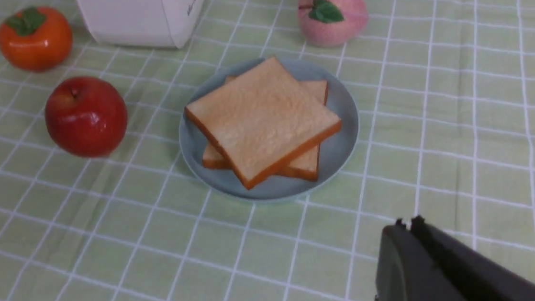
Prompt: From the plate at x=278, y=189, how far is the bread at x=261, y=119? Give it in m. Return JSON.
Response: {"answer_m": 0.071}

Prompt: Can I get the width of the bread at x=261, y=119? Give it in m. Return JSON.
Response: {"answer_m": 0.111}

